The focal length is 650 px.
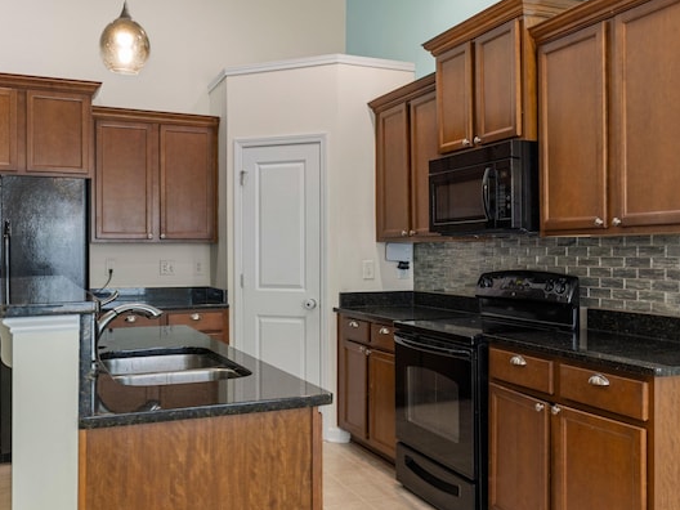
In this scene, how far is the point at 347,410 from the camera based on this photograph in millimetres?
4282

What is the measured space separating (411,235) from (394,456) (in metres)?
1.34

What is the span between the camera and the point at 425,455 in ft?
10.8

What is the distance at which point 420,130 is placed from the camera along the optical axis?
4.01m

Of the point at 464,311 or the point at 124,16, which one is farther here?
the point at 464,311

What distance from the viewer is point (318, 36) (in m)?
5.58

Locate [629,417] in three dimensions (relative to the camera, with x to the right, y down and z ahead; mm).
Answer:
(959, 541, 2196)

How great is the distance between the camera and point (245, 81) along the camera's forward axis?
460 cm

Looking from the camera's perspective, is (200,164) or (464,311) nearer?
(464,311)

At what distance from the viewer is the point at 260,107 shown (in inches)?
180

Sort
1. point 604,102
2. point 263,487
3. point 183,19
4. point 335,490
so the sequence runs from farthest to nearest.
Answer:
point 183,19, point 335,490, point 604,102, point 263,487

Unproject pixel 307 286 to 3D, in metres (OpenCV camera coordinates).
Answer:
(-0.23, 0.22, 4.47)

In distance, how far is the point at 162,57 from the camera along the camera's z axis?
5.10 metres

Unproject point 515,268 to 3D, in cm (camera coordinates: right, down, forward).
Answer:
(96, 7, 358)

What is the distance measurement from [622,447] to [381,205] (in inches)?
99.1

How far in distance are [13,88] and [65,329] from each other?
3249 mm

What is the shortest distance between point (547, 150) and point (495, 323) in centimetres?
92

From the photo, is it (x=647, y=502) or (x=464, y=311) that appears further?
(x=464, y=311)

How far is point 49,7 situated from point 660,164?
4321 mm

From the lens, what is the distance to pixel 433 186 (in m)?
3.64

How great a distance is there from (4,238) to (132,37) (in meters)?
1.83

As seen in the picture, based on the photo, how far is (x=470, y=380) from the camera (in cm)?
292

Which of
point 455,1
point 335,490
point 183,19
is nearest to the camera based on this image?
point 335,490
